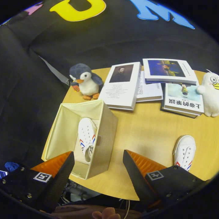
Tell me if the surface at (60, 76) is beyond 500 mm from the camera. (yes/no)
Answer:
yes
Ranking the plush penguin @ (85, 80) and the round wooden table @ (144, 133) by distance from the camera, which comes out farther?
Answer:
That's the plush penguin.
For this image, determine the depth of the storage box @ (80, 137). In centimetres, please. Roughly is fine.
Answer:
That's 42 cm.
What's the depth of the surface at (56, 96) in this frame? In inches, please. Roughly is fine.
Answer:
Roughly 38 in from the viewpoint.
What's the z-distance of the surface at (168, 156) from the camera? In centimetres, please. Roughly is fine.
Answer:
It's about 28 cm away.
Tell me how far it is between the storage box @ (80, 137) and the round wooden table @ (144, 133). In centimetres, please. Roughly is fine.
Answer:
It's about 27 cm.
